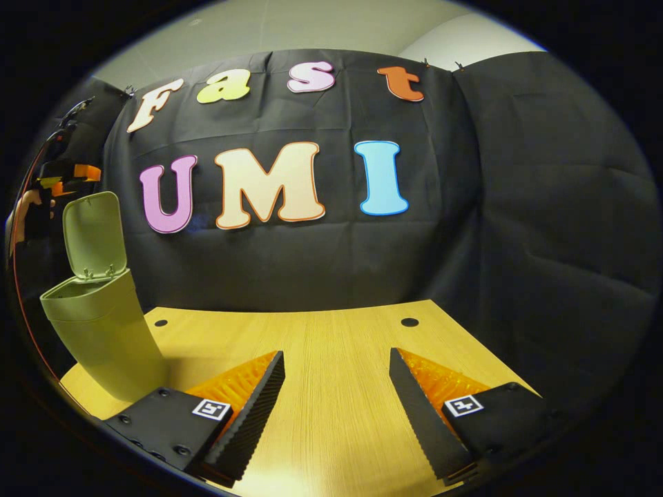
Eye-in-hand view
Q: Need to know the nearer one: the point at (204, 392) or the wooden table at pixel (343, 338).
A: The point at (204, 392).
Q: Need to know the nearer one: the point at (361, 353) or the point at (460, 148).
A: The point at (361, 353).
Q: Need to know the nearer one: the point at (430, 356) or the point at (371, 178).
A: The point at (430, 356).
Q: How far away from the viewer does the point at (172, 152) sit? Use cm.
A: ~62.2 centimetres.
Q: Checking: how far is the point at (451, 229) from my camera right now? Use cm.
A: ~75.3 centimetres.
